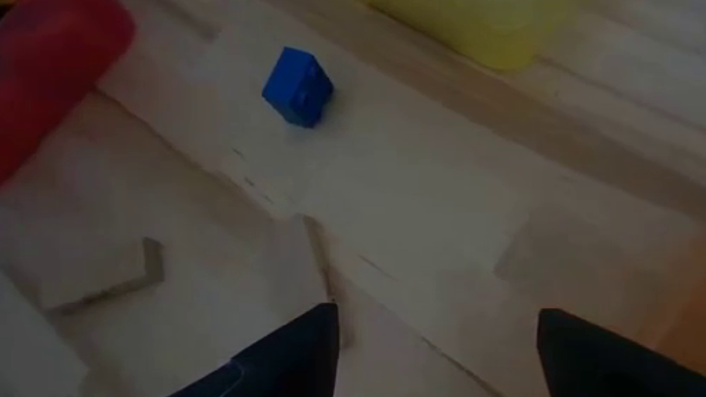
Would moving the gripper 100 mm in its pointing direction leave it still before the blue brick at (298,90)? Yes.
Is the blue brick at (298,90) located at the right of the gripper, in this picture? No.
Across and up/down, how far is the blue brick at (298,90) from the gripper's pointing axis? Left: 66 mm, up: 45 mm.
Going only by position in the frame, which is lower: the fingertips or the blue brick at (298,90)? The fingertips.
